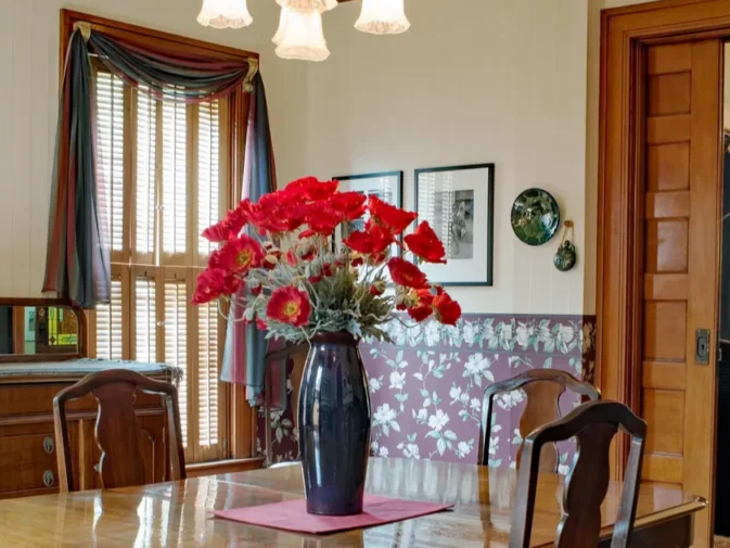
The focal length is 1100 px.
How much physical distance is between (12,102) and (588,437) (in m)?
3.24

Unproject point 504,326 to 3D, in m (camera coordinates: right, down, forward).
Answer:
(0.61, 0.23, 4.78)

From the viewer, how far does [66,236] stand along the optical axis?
4.51 metres

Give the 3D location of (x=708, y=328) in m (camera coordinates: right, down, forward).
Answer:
(1.38, 0.22, 4.34)

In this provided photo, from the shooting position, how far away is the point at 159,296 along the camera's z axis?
5.02 metres

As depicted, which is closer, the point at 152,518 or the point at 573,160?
the point at 152,518

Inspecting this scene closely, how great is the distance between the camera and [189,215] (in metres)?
5.15

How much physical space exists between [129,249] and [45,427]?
46.0 inches

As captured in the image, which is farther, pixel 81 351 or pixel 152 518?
pixel 81 351

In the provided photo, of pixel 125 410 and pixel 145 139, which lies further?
pixel 145 139

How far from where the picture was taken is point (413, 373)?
5200 mm

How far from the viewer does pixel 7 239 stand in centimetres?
444

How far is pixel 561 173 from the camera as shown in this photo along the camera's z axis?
458cm

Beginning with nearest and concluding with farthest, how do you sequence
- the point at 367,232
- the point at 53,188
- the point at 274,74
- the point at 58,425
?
the point at 367,232
the point at 58,425
the point at 53,188
the point at 274,74

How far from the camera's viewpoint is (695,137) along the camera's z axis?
173 inches

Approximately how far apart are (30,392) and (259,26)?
7.57 feet

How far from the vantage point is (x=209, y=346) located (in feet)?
17.2

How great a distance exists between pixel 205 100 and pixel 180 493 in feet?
9.53

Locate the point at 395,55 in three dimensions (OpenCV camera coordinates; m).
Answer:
(0.15, -1.06, 5.35)

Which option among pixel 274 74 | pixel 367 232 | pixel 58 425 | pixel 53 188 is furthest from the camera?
pixel 274 74

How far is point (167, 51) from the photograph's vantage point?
4.93 meters

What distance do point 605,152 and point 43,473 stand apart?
2521 mm

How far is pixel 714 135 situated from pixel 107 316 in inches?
104
